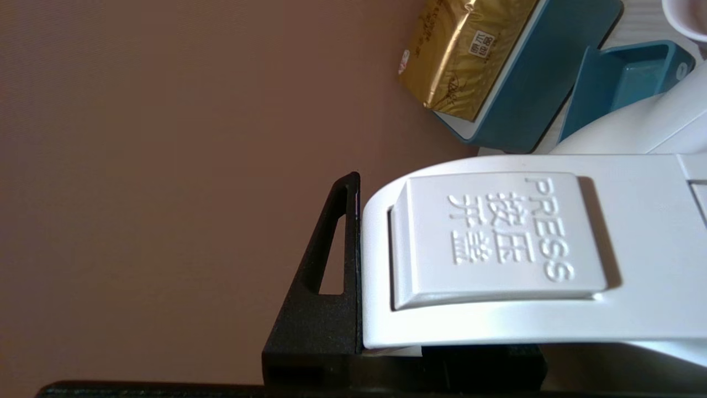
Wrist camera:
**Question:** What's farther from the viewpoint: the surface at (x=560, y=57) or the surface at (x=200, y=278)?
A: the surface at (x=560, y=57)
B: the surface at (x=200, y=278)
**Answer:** B

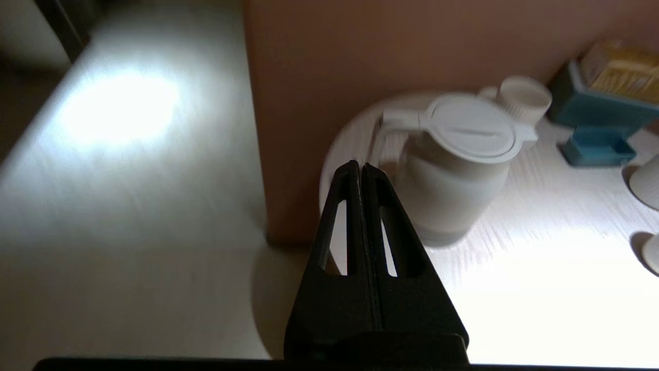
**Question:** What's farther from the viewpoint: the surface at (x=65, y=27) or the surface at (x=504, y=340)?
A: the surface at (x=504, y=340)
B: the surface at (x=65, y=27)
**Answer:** B

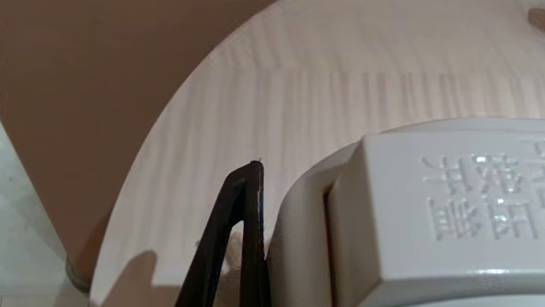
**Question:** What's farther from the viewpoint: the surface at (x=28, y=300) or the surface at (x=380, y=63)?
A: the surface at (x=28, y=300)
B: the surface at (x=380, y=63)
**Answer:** A

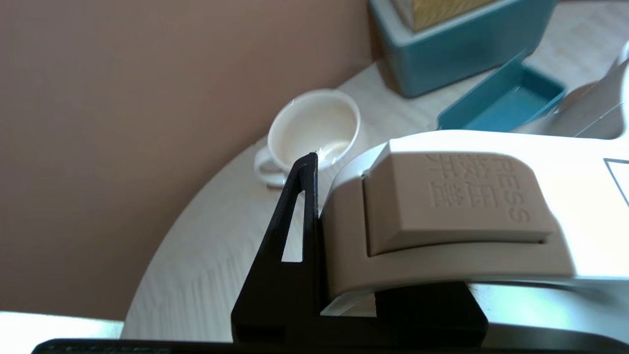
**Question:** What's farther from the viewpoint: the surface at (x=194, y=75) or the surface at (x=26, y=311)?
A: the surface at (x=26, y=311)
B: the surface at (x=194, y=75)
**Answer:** A

